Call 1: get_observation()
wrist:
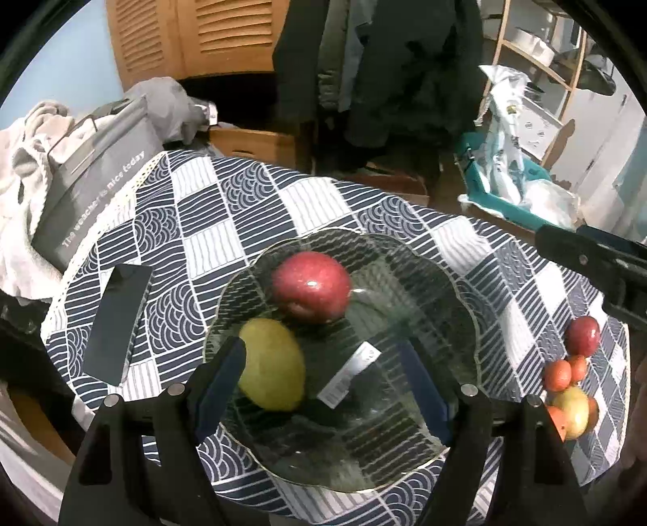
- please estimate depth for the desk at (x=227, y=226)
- 30.3 centimeters.
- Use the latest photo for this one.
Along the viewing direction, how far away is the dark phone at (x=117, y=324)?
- 21.7 centimeters.
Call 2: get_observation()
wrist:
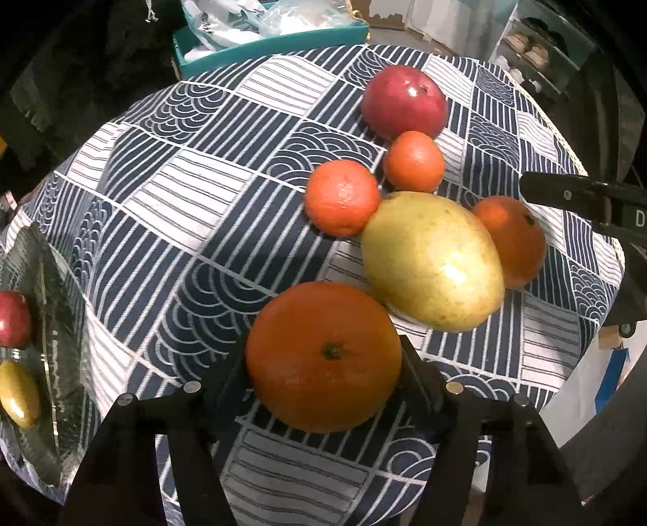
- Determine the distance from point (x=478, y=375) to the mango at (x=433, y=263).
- 8.5 centimeters.
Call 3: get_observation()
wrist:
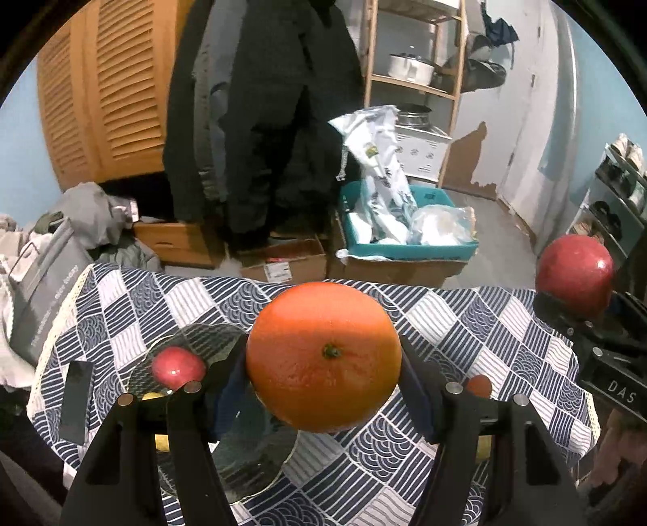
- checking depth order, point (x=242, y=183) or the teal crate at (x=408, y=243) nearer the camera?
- Point (x=242, y=183).
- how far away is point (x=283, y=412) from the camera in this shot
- 8.0 centimeters.
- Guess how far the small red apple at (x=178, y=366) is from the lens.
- 26.0 centimeters.
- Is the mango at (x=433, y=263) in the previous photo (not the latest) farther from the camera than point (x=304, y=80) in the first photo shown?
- No.
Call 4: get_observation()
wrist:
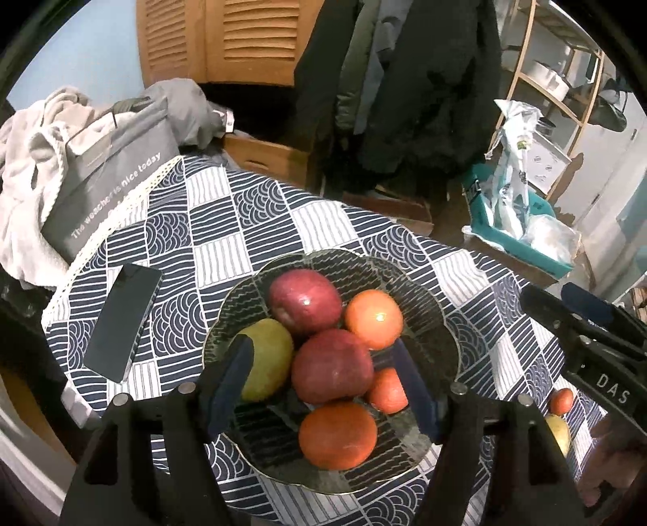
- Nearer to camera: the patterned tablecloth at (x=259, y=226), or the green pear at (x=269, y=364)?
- The green pear.
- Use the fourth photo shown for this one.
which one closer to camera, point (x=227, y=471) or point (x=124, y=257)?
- Point (x=227, y=471).
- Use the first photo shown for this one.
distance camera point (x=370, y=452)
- 18.3 centimeters.
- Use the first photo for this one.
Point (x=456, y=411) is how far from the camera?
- 6.1 centimeters.
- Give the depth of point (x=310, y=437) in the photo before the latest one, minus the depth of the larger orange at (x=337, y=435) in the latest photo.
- 8.5 centimeters.
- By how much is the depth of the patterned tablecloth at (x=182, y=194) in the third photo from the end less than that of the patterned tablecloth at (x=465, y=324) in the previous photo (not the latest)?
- 23.2 centimeters.
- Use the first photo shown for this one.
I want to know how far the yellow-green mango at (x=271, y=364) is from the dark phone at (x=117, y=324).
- 20.8 centimeters.
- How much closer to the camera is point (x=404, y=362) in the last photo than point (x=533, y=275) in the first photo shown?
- 18.6 centimeters.
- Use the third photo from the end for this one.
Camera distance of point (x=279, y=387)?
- 8.0 centimeters.
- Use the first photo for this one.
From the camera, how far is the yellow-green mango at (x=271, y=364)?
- 18.0 centimeters.
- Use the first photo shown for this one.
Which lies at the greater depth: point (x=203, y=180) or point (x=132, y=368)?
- Point (x=203, y=180).
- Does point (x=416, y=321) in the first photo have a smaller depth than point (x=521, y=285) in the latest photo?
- Yes.
